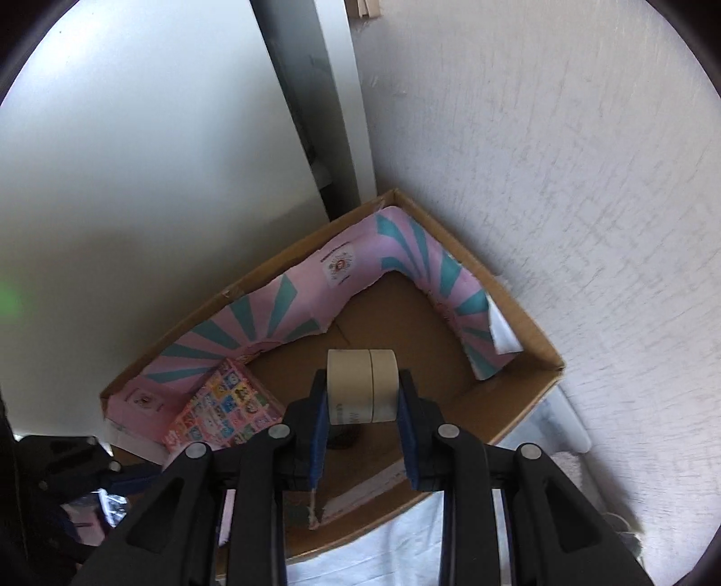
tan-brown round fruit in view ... no
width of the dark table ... not found
